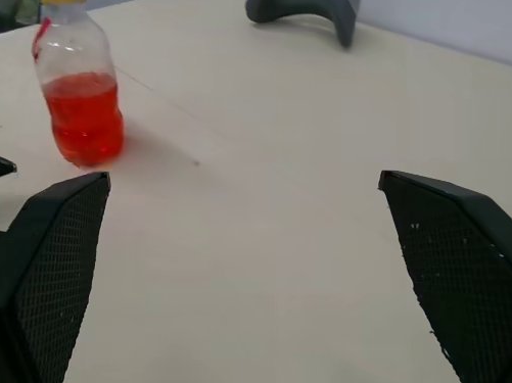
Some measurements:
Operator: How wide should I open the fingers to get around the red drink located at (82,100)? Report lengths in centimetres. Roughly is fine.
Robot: ~6 centimeters
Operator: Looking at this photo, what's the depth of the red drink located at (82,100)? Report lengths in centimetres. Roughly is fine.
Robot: ~32 centimeters
